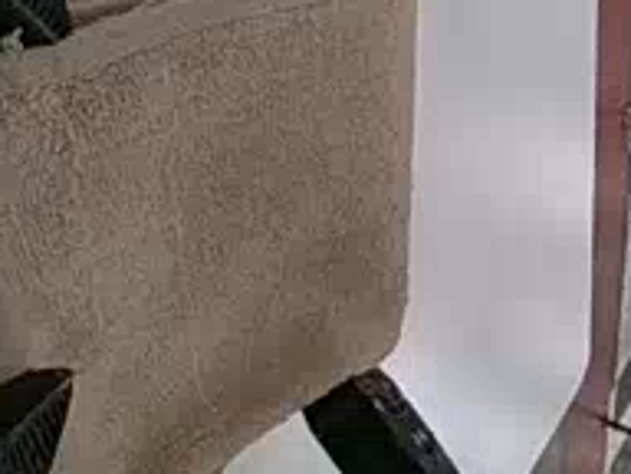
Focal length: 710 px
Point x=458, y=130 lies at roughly 408 mm from the camera.
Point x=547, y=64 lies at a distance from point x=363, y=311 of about 270 mm.
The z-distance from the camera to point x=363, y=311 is 289 mm.
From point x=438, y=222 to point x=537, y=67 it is 131 mm.
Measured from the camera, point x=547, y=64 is 470 mm away.
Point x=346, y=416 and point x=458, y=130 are 197 mm apart.
